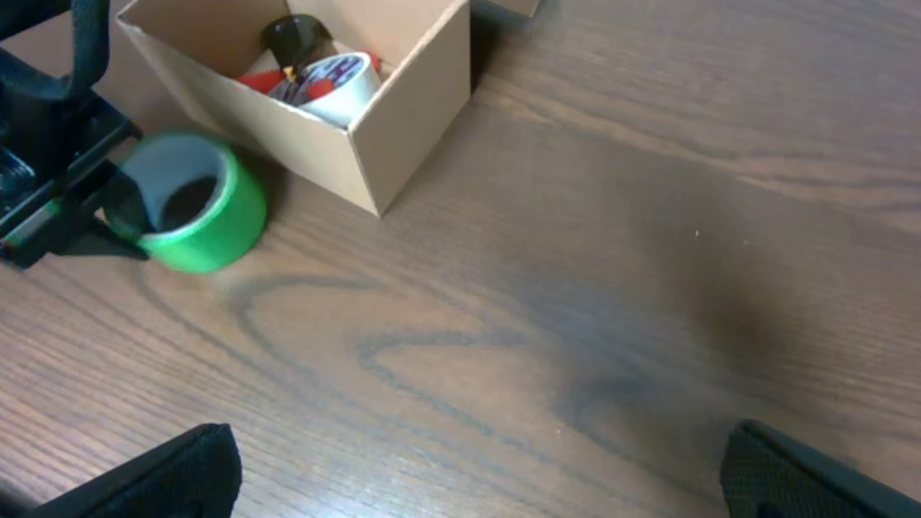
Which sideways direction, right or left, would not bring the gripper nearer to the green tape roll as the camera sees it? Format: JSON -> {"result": "right"}
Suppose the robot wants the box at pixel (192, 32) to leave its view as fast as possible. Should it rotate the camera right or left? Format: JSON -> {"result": "right"}
